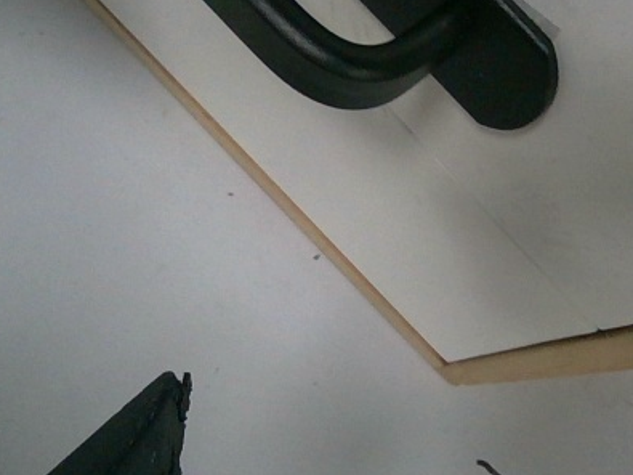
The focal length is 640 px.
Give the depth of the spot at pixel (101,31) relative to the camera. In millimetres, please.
285 millimetres.

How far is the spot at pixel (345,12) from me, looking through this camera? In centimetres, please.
14.0 centimetres.

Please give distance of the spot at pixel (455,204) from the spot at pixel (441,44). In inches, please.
2.4 inches.

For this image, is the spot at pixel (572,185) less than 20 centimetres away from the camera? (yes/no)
Yes.

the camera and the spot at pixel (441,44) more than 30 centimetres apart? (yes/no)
No.

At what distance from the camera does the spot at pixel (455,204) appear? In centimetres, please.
16.3 centimetres.

